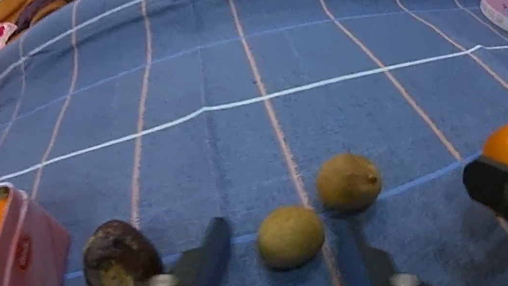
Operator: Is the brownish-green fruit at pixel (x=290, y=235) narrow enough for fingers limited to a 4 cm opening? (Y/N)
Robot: Y
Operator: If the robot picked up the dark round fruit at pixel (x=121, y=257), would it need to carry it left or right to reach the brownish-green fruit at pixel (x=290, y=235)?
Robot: right
